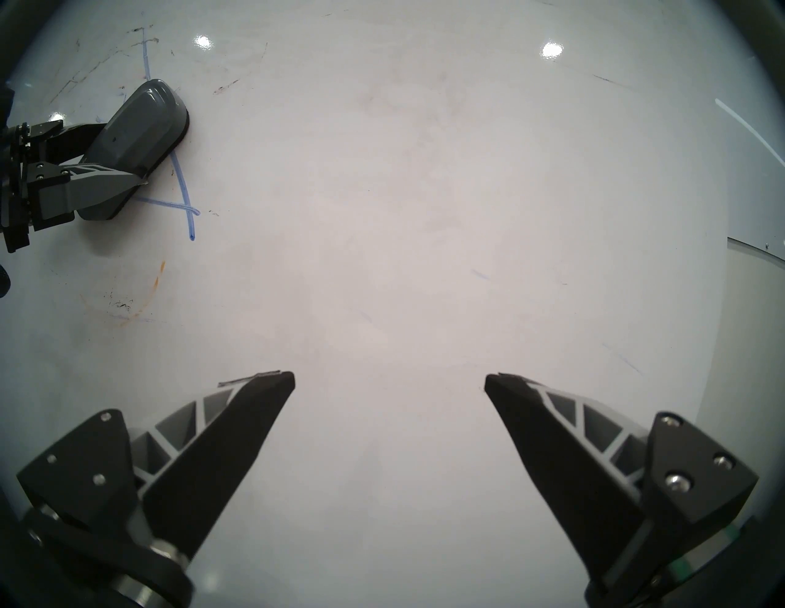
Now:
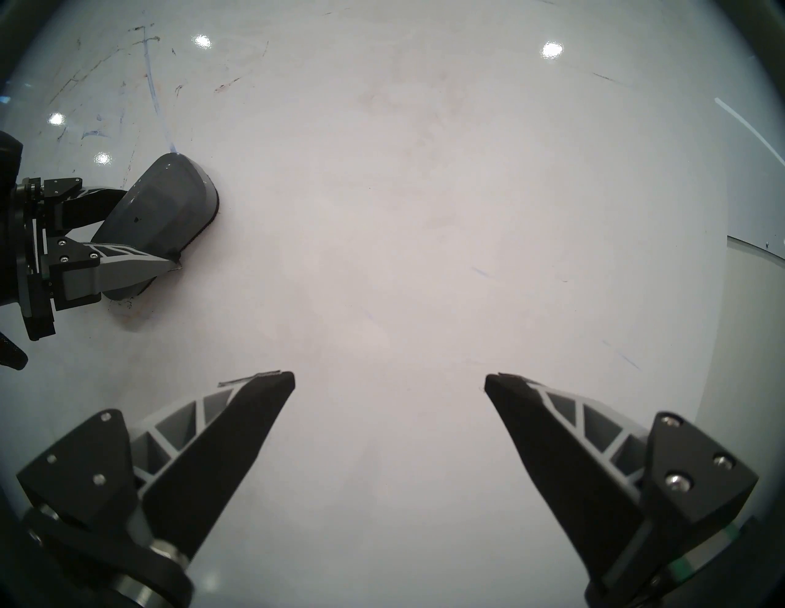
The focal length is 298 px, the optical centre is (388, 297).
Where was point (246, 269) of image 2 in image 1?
[245, 270]
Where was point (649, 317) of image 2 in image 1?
[649, 318]
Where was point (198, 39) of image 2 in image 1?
[197, 40]
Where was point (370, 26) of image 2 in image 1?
[369, 27]
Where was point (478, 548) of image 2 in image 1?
[477, 548]
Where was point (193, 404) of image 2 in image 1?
on the gripper
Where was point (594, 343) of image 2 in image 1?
[593, 345]
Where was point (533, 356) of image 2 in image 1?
[532, 357]
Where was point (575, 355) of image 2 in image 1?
[574, 356]
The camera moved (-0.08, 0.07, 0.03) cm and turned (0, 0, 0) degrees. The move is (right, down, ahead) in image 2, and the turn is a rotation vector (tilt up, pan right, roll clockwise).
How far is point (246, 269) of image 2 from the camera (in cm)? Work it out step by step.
Same point in image 1: (245, 270)
Lens distortion: small
With the camera's turn undone = (245, 270) rotated by (0, 0, 0) degrees = (245, 270)
Shift in x = 245 − 246 = -1 px, too small to triangulate
Depth by eye ≈ 21.2 cm
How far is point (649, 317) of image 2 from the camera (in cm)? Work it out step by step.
Same point in image 1: (649, 318)
Lens distortion: too large to triangulate
Depth by eye ≈ 20.5 cm
